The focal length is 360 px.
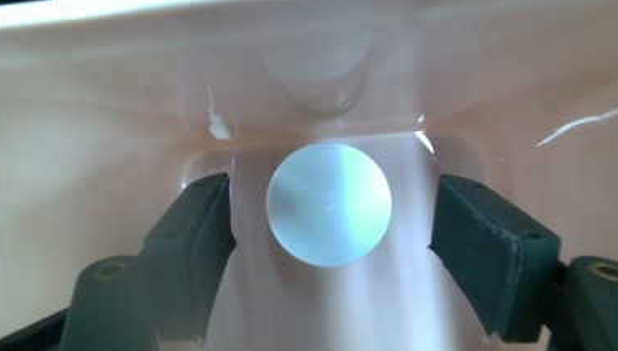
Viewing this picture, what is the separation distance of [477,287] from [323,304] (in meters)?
0.103

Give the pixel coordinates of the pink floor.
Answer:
(77, 218)

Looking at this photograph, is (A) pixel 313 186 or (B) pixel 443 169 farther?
(B) pixel 443 169

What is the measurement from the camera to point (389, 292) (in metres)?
0.166

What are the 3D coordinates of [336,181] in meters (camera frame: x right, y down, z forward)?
(0.008, 0.002, 0.103)

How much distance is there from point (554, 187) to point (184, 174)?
0.172m

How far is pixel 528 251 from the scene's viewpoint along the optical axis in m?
0.065

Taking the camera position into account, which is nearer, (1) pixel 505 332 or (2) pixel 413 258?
(1) pixel 505 332

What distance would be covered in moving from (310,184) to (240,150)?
0.082m

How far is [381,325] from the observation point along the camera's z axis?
16.6 centimetres

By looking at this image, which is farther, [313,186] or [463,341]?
[463,341]

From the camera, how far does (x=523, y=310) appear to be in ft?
0.219

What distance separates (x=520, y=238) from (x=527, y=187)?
0.364ft

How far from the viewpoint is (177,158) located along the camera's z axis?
17.2 cm

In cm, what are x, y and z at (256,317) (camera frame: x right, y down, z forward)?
(-2.6, 6.9, 17.3)

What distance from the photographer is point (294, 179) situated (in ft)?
0.344

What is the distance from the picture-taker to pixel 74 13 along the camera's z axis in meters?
0.047

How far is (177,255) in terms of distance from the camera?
0.070 metres
